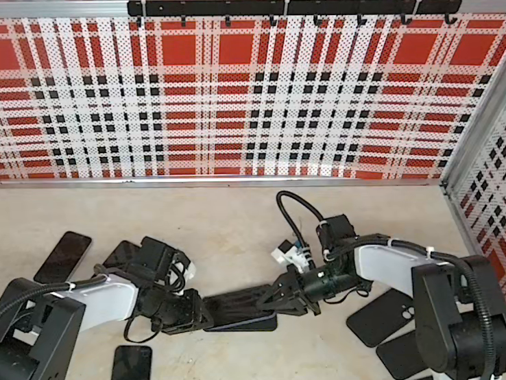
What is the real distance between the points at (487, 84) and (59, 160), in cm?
97.8
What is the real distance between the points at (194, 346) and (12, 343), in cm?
46.0
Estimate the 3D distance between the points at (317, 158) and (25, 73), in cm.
70.5
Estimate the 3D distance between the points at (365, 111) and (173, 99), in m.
0.434
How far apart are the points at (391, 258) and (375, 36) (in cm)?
52.0
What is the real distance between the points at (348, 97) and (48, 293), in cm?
82.2
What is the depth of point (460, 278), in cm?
62.8
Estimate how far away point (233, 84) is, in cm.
108.5
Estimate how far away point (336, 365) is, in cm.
93.1
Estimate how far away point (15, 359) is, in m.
0.533
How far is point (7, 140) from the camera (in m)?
1.185
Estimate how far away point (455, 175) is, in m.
1.222
